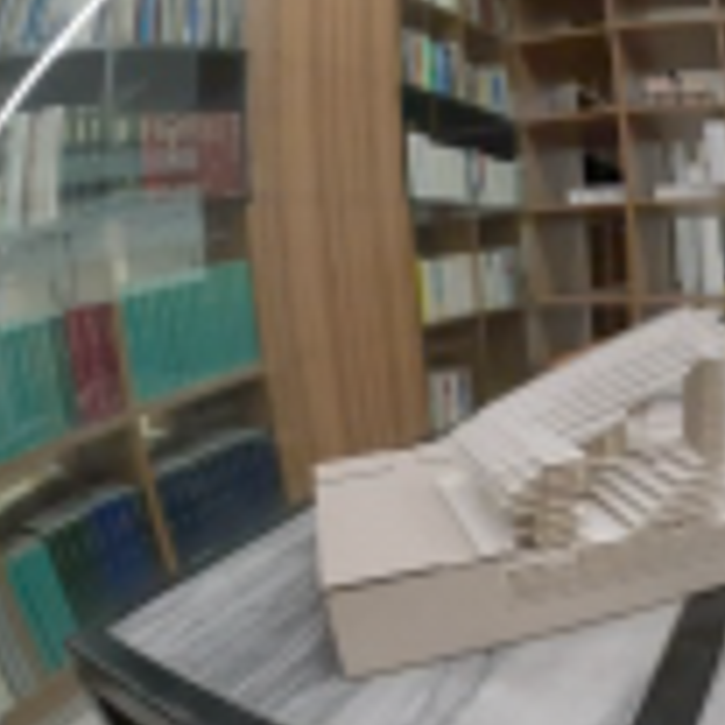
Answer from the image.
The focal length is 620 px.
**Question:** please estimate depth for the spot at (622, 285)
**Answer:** Maybe 3.75m.

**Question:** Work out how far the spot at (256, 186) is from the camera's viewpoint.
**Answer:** 1.80m, roughly.

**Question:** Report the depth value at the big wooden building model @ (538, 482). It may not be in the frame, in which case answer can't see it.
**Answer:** 0.46m from the camera.

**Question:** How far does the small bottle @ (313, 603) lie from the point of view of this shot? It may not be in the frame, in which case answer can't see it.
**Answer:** can't see it

